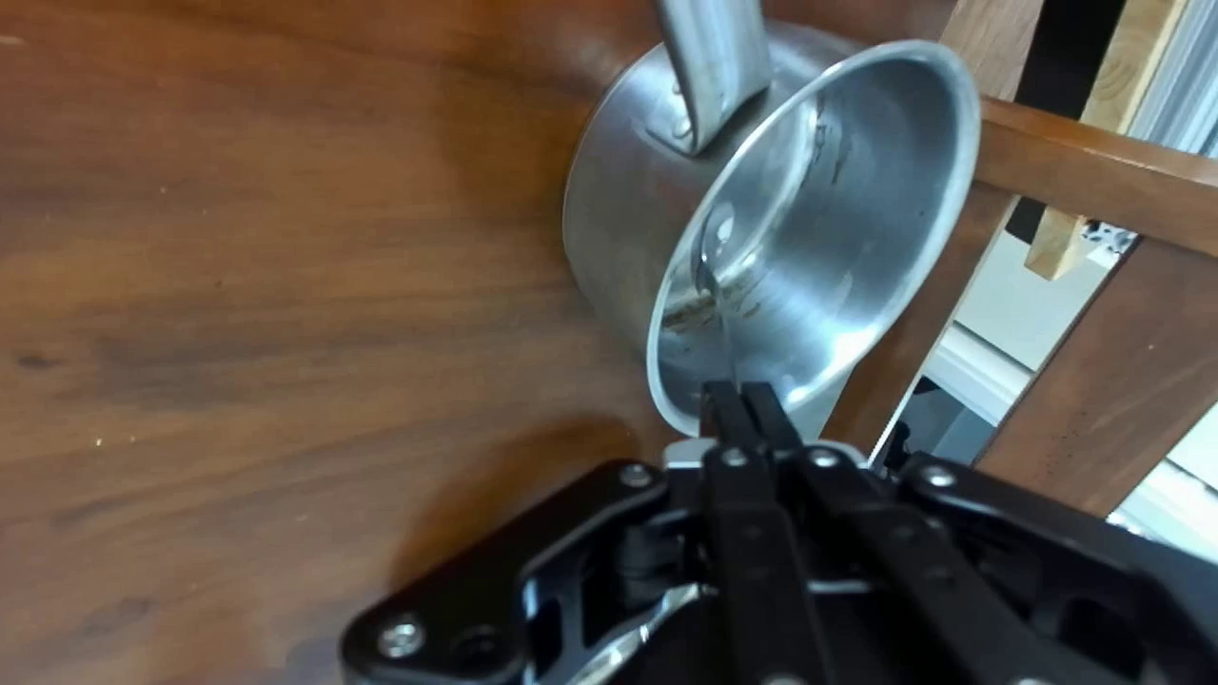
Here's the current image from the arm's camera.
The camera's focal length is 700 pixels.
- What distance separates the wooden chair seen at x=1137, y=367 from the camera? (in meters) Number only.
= 0.37
